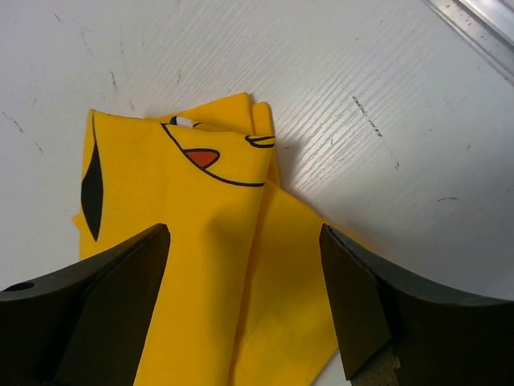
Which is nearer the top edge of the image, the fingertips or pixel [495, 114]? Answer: Pixel [495, 114].
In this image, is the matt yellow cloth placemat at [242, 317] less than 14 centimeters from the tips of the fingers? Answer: Yes.
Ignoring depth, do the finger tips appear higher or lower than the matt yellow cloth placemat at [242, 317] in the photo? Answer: Higher.
